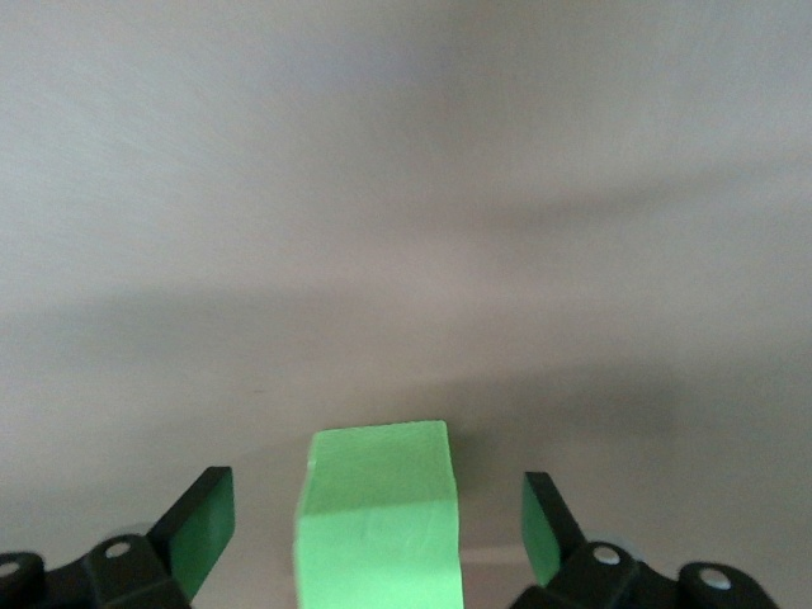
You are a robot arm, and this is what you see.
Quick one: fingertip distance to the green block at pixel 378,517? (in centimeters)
0.9 cm.
